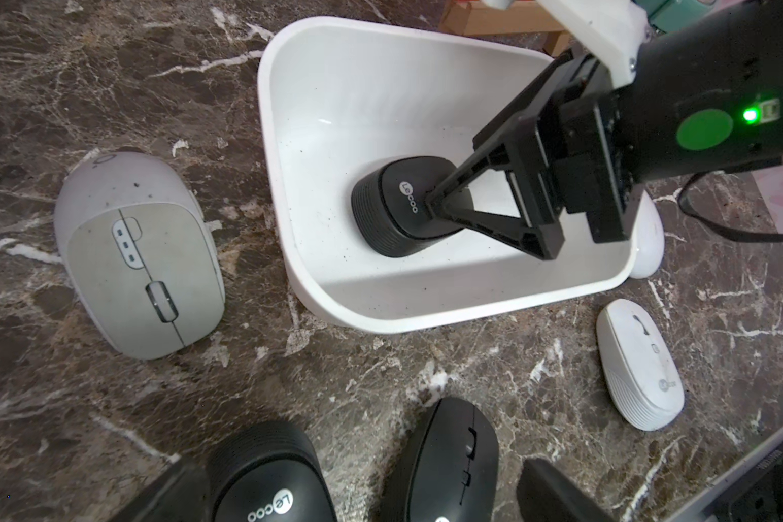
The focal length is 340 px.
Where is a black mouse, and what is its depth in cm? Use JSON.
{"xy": [439, 495], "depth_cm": 18.5}
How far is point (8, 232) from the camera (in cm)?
17.0
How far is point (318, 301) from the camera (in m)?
0.15
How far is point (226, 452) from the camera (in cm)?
16.6
